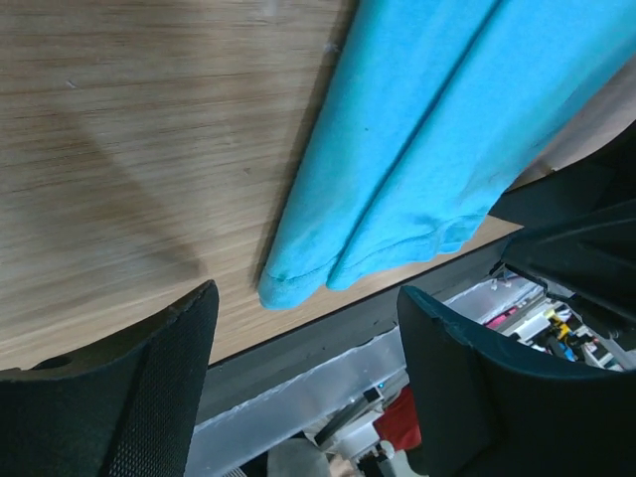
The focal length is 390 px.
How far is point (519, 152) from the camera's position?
204 mm

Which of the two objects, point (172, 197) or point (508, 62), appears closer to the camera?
point (172, 197)

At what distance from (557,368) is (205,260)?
0.116 m

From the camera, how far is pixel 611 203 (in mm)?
243

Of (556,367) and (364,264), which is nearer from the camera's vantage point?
(556,367)

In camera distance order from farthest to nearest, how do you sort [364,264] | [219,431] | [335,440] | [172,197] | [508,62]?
[335,440] → [219,431] → [364,264] → [508,62] → [172,197]

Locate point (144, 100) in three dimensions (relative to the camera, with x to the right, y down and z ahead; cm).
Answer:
(-3.8, -3.1, 8.5)

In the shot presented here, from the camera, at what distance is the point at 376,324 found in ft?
1.178

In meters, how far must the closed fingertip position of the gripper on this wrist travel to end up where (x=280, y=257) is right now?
0.018

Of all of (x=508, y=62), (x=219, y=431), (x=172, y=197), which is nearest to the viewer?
(x=172, y=197)

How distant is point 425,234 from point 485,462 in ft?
0.505

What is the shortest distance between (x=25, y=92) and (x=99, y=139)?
0.054 ft

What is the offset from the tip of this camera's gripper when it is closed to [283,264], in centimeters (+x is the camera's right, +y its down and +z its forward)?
(-1.1, -0.8, 1.0)

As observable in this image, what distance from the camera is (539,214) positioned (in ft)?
0.848

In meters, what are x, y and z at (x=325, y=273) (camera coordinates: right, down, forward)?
(0.003, 0.016, 0.190)

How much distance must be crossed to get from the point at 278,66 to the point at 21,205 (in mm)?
68

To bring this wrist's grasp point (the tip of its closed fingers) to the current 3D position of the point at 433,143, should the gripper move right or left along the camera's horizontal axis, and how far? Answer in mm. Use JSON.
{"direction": "right", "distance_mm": 48}

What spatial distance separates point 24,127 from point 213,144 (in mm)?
41

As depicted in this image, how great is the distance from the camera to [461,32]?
0.115 m

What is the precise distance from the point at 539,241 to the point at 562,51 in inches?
3.55

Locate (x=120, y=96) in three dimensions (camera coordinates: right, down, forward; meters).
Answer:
(-0.042, -0.030, 0.081)

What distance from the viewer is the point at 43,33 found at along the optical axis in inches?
2.60

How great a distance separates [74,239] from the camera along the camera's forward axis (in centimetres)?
10.5

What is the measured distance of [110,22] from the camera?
0.229ft

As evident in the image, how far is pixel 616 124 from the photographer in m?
0.282

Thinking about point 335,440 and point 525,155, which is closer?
point 525,155

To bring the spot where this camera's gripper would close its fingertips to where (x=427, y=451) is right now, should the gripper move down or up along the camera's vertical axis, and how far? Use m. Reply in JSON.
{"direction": "down", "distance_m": 0.041}
